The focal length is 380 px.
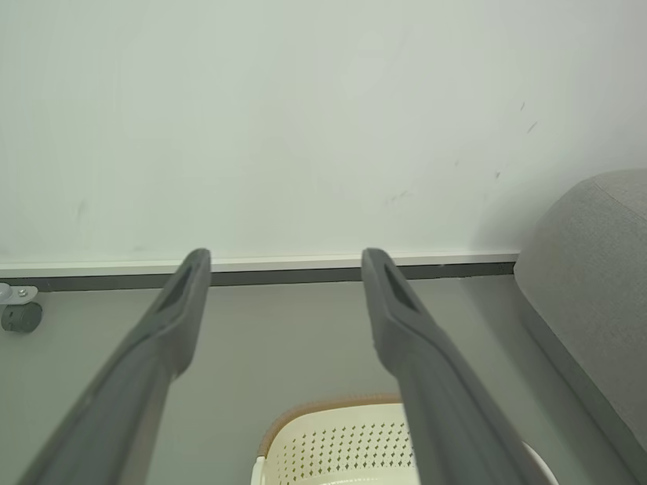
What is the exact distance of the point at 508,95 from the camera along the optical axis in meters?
0.648

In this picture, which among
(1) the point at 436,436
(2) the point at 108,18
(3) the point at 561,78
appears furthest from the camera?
(3) the point at 561,78

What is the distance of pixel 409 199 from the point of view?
0.732 m

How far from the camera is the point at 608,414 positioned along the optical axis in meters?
0.546

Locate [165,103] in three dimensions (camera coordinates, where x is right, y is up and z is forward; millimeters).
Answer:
(-241, 215, 557)

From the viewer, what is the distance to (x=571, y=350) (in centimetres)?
59.6

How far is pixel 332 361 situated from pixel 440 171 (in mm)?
394

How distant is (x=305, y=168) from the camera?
65.9 centimetres

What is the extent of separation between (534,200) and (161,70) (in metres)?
0.718

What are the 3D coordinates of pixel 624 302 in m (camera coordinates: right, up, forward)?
(0.393, -0.079, 0.519)

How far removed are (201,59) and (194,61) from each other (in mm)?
12

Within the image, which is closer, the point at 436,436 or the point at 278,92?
the point at 436,436

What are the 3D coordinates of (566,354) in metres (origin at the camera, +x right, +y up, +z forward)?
(0.378, -0.175, 0.616)

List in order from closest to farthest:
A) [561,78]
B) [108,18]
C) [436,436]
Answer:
[436,436] → [108,18] → [561,78]

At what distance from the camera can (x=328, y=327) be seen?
726mm

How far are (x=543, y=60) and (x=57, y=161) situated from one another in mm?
799

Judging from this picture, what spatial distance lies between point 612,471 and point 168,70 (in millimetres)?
872

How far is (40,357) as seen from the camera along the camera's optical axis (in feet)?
1.952

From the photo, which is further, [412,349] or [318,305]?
[318,305]

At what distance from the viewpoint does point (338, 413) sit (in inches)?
18.12

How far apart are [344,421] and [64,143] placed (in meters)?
0.588

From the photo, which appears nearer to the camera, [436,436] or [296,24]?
[436,436]

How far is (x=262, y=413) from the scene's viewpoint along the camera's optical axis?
0.577 meters
